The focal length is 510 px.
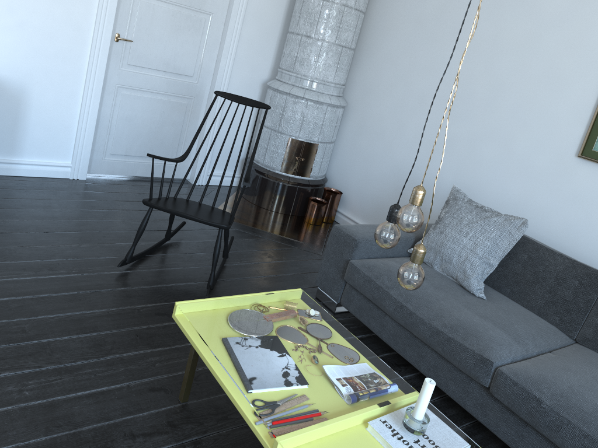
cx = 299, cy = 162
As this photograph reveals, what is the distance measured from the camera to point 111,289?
2.62 meters

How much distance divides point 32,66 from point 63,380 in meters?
2.42

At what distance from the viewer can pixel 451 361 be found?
7.61 ft

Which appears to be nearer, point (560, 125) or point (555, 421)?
point (555, 421)

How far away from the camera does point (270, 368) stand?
34.9ft

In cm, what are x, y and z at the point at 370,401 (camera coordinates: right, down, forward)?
(153, 509, 1097)

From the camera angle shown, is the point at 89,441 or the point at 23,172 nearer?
the point at 89,441

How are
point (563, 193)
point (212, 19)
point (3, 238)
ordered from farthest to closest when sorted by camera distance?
1. point (212, 19)
2. point (563, 193)
3. point (3, 238)

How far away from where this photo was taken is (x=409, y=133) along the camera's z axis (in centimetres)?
409

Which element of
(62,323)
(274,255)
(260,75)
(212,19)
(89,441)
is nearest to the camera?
(89,441)

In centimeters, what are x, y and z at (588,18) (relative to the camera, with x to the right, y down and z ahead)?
(174, -86, 309)

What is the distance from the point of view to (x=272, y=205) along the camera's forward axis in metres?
4.46

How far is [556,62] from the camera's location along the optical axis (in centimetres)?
322

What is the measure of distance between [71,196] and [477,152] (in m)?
2.88

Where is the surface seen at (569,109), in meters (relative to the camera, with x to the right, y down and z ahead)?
(1.65, -0.33, 3.14)

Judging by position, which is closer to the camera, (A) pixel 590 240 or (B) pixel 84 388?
(B) pixel 84 388

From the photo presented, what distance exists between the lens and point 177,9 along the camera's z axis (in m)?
4.10

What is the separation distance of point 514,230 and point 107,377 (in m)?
2.16

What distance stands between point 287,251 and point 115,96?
181 centimetres

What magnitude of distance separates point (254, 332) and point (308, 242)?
25.1ft

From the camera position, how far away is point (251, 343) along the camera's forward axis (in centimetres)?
1077

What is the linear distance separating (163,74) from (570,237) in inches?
125

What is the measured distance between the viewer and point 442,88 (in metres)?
3.87
